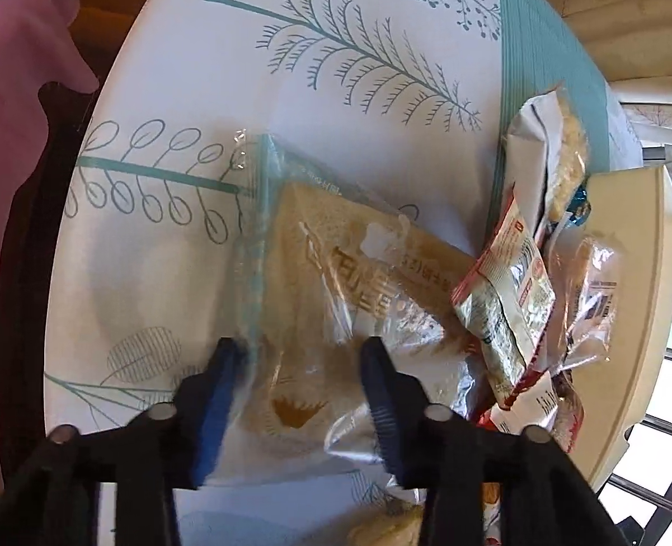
I'm wondering how far the point at (198, 208) is from the point at (140, 184). In meters, please. Number only.
0.025
At what distance from the camera does the point at (198, 208) appear in meters? Number only.
0.122
How far into the scene is the point at (240, 454), counting from the camera in meters? Number only.
0.139
